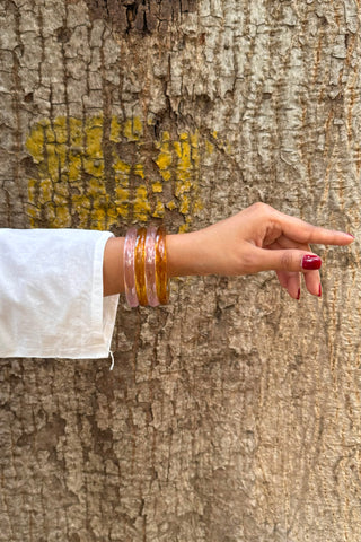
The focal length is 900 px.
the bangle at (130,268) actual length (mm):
70
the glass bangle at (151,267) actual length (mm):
72
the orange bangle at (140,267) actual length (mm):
69
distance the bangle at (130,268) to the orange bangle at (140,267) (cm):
1.0
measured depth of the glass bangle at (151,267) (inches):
31.6
